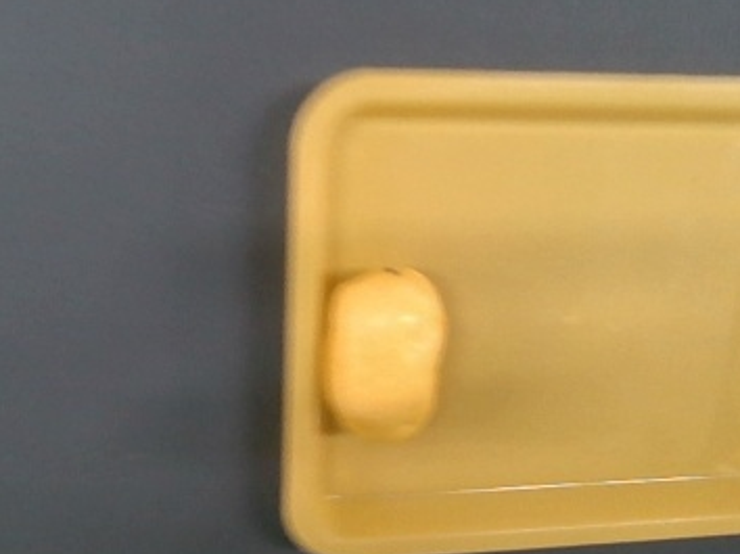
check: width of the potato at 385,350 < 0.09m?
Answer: yes
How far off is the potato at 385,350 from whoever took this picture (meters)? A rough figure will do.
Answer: 0.39m
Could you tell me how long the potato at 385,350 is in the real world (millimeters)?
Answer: 87mm
